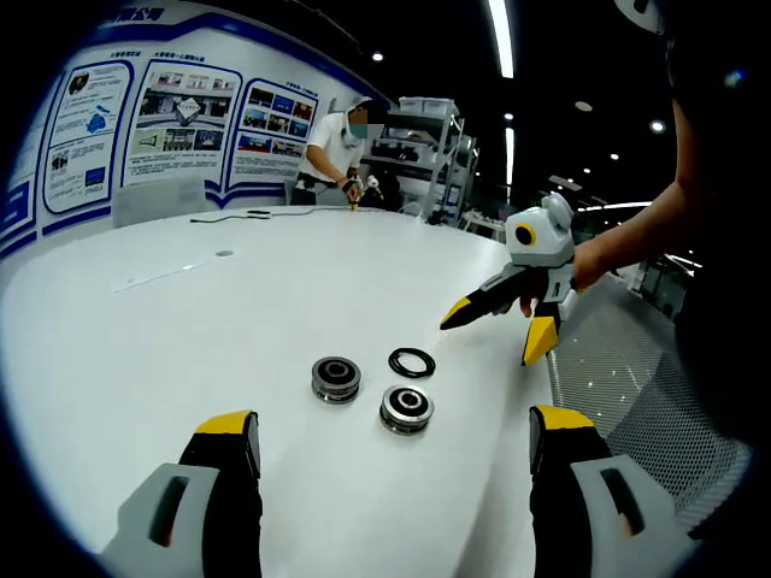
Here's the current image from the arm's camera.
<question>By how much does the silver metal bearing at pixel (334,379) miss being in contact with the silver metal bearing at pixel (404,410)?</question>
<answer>~2.3 centimeters.</answer>
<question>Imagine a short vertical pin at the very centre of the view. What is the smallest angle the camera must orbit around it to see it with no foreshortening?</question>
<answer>~22 deg.</answer>
